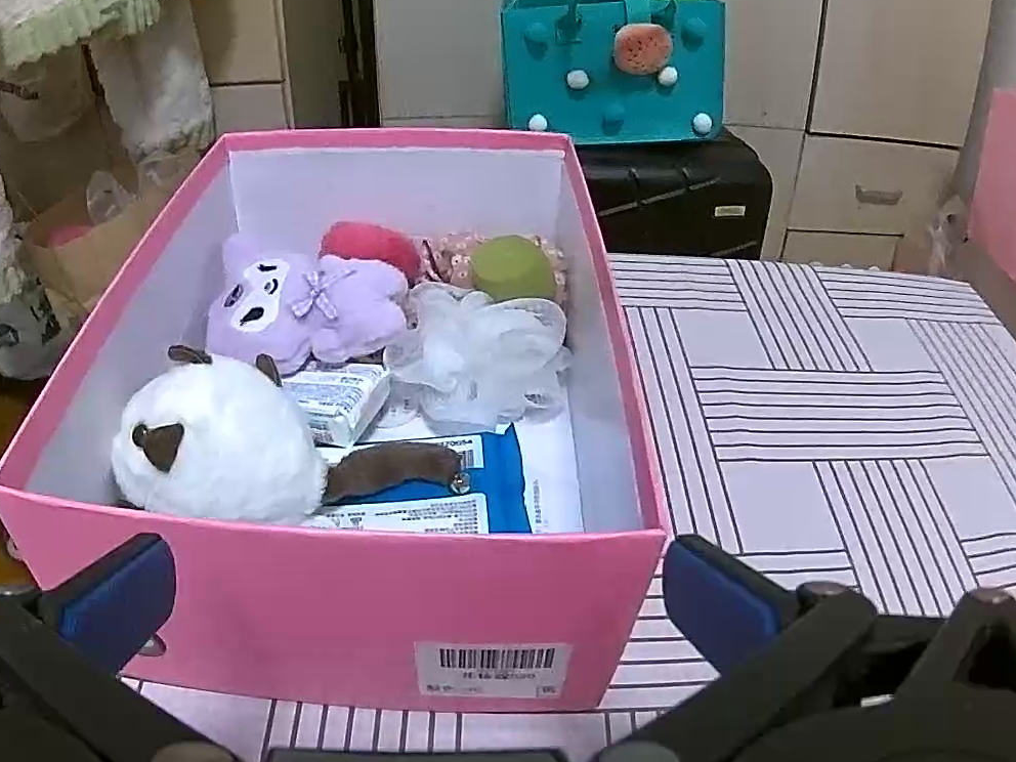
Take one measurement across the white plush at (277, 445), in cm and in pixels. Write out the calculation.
Physical size ≈ 14.3 cm
Opposite edges: (120, 422), (459, 472)
Size in the image = √((459 − 120)² + (472 − 422)²) = 343 px
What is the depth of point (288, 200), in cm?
44.9
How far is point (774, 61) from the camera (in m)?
1.040
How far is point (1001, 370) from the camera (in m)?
0.407
